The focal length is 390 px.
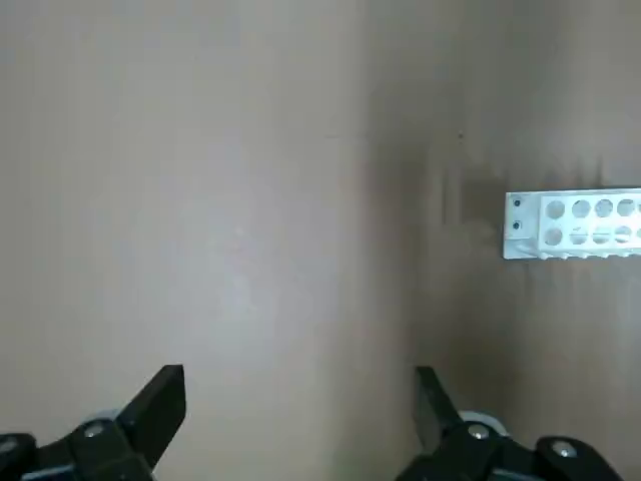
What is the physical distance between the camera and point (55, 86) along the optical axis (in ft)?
1.78

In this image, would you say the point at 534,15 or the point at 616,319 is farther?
the point at 616,319

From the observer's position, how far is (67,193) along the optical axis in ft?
1.87

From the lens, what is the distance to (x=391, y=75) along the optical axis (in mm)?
541

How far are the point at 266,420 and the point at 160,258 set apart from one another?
0.32 metres

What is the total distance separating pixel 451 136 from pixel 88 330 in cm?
62.9

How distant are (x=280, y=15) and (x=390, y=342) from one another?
50.3cm

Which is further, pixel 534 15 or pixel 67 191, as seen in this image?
pixel 67 191

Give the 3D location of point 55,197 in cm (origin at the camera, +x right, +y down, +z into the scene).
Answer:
(-39.5, -7.1, 57.1)

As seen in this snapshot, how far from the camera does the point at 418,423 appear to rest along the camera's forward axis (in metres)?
0.13

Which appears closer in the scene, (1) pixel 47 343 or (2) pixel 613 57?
(2) pixel 613 57

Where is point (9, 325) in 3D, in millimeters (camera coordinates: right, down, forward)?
(-493, 125, 607)

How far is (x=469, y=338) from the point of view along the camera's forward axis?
2.019 ft

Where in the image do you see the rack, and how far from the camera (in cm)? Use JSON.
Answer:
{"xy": [576, 225], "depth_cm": 48.5}

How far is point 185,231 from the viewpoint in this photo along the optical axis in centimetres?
58.2

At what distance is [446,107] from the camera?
549 mm

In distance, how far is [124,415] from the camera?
11.2 centimetres

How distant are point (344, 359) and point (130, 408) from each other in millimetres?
539
